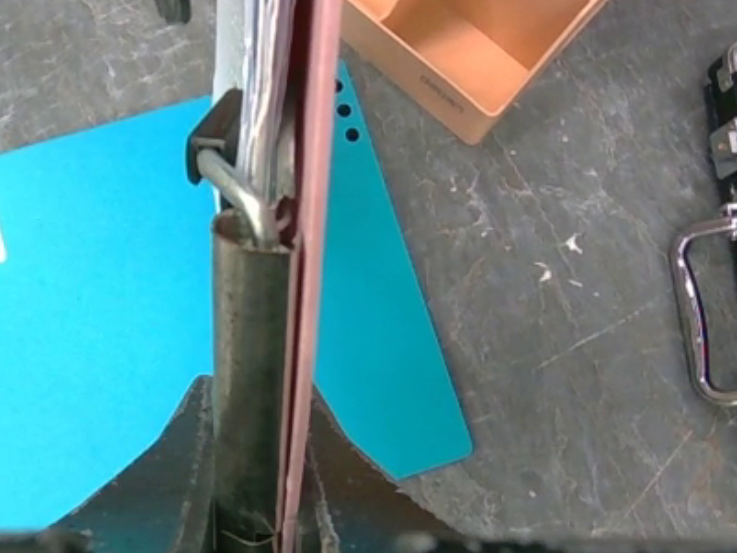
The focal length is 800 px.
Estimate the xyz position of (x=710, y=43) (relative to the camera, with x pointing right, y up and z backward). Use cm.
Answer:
(20.7, 14.3, -52.1)

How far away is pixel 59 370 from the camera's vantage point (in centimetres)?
40.9

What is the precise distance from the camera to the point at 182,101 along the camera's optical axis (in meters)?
0.46

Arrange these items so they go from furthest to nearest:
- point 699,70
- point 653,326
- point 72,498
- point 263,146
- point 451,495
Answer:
point 699,70 > point 653,326 > point 451,495 > point 72,498 > point 263,146

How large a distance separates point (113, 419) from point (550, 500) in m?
0.24

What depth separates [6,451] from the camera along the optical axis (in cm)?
39.8

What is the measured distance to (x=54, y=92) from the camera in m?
0.46

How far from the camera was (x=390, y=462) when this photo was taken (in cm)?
43.2

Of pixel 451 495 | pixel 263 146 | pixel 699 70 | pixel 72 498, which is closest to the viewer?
pixel 263 146

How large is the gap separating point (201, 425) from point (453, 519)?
351 mm

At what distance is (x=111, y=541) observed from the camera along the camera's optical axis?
71mm

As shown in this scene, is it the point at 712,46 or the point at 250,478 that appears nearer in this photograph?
the point at 250,478

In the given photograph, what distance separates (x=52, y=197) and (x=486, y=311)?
251 mm

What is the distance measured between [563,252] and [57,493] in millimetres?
313

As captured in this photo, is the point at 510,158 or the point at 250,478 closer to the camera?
the point at 250,478

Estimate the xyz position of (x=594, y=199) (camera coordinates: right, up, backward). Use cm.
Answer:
(13.0, 4.5, -48.8)

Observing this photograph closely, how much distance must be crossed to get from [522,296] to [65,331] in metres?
0.26

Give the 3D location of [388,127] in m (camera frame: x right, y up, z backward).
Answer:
(0.010, 0.088, -0.479)

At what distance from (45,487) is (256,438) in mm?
369

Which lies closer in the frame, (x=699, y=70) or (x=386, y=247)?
(x=386, y=247)

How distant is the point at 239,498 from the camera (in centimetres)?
8.6

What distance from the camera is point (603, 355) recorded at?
0.47m

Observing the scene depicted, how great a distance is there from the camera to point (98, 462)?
16.00 inches
